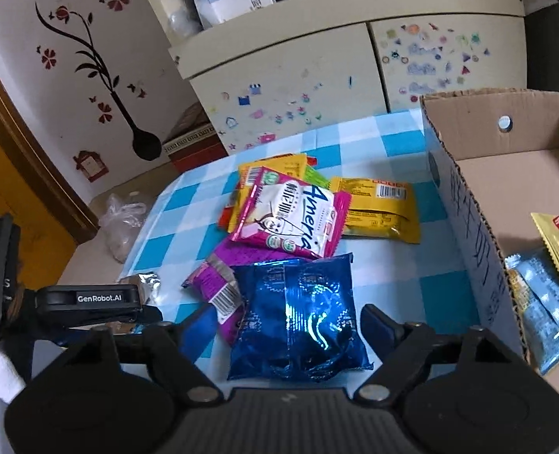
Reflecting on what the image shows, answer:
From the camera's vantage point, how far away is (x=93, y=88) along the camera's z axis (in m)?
0.83

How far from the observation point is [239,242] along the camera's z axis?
243 mm

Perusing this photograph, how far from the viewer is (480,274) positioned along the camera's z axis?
0.15m

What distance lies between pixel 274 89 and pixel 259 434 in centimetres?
41.6

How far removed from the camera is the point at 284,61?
1.162 feet

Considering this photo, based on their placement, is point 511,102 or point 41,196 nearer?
point 511,102

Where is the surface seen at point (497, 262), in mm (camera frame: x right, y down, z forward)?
(108, 16, 115)

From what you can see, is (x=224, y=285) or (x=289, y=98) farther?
(x=289, y=98)

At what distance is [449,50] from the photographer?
304 mm

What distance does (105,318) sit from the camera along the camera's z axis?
177 millimetres

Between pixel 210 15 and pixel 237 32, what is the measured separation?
5.3cm

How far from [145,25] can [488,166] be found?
96.9 cm

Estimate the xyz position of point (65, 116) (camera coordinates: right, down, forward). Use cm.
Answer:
(-87.9, -46.3, 89.5)

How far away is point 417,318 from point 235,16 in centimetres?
42.1

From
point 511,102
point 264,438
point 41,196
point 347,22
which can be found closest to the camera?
point 264,438

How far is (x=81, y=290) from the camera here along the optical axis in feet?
0.53

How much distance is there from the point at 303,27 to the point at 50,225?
133.5cm

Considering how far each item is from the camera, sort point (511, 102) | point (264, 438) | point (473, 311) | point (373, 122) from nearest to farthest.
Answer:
1. point (264, 438)
2. point (473, 311)
3. point (511, 102)
4. point (373, 122)

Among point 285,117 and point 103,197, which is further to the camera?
point 103,197

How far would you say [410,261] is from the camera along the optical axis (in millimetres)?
210

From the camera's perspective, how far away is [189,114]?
0.74 meters

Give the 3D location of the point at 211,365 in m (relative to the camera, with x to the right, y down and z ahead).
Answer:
(-0.055, 0.109, 0.209)

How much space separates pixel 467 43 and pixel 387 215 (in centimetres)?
31.6
